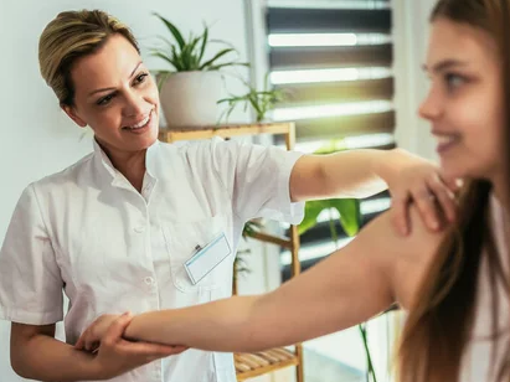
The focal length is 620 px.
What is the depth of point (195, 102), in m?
2.17
